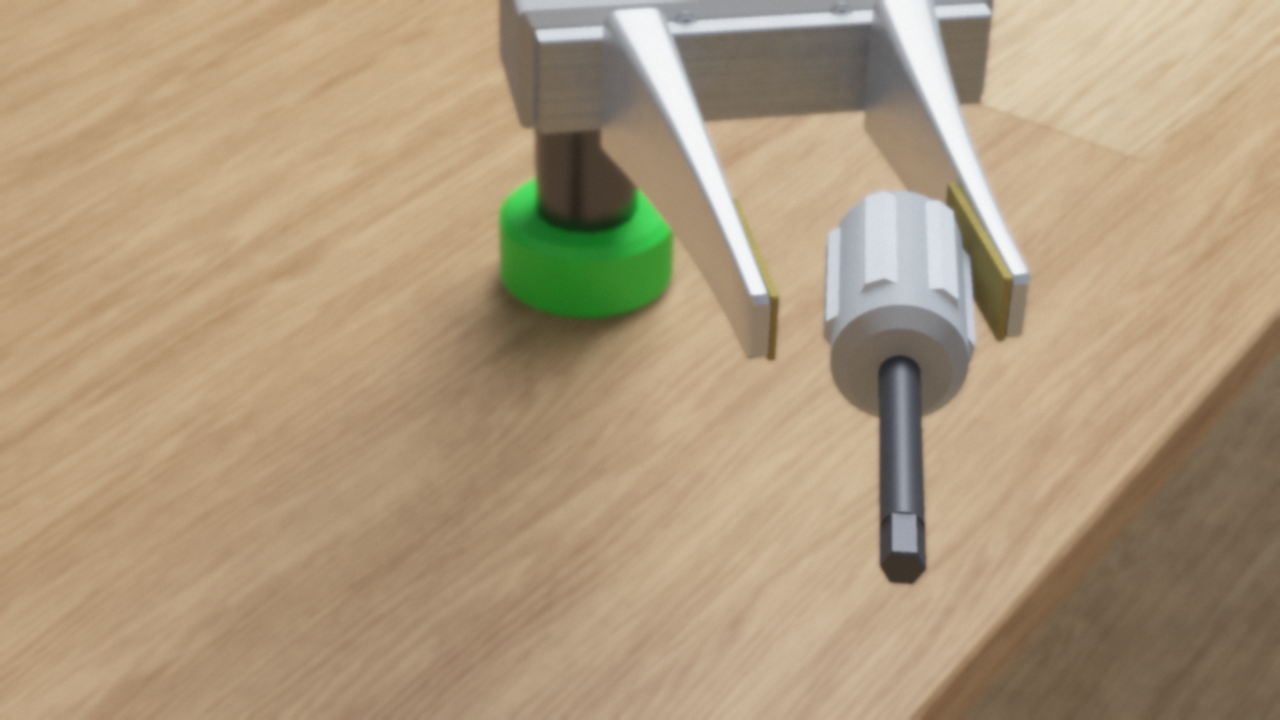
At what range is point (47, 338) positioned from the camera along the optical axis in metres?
0.98

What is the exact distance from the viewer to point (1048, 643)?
2151 millimetres

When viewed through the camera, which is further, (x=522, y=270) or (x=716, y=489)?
(x=522, y=270)

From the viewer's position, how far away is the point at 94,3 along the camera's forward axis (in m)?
1.24

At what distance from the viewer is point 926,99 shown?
18.47 inches

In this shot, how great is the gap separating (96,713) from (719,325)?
324 millimetres

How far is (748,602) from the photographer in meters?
0.84

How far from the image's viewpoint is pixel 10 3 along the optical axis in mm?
1241

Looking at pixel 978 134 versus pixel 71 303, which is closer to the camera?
pixel 71 303

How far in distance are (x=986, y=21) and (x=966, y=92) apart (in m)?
0.02

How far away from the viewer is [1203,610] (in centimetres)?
219.2

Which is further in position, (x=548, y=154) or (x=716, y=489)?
(x=548, y=154)

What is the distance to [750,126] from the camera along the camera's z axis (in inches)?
44.84

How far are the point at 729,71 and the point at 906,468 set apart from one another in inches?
5.86

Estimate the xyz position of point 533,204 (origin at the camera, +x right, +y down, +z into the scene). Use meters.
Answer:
(-0.045, -0.066, 1.006)

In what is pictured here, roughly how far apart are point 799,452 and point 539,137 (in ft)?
0.57

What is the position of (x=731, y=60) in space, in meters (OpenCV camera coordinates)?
(0.019, -0.064, 0.500)

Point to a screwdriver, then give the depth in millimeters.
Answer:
(899, 346), 405 millimeters
